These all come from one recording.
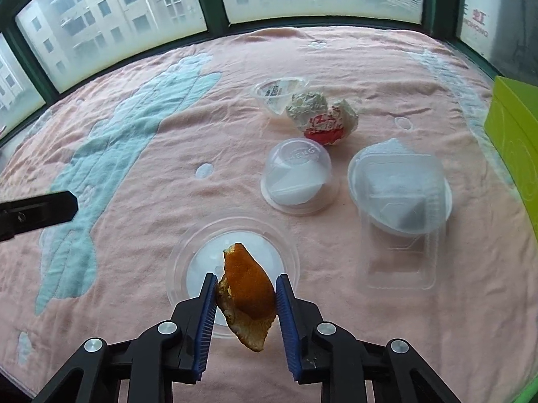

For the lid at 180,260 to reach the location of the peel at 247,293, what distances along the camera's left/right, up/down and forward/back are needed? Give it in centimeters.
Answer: right 5.4, down 0.0 and back 8.2
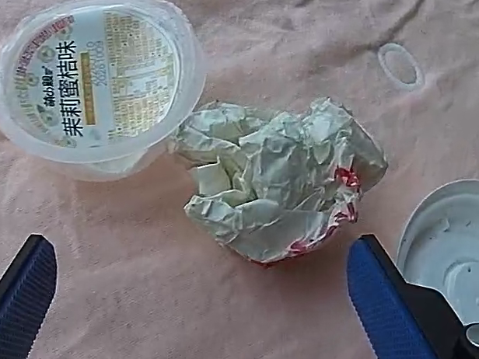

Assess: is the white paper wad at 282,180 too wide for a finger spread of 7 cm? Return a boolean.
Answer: False
